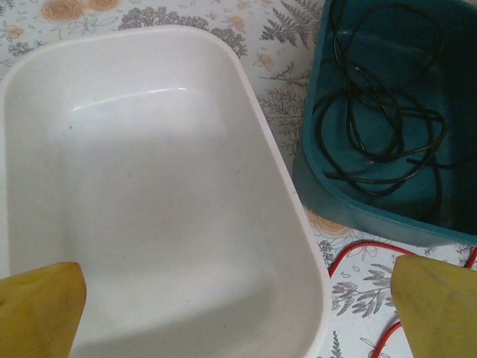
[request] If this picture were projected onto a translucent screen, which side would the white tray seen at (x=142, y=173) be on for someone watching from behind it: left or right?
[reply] right
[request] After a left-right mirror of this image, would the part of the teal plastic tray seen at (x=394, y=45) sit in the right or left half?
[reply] left
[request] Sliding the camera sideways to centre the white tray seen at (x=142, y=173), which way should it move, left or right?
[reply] left
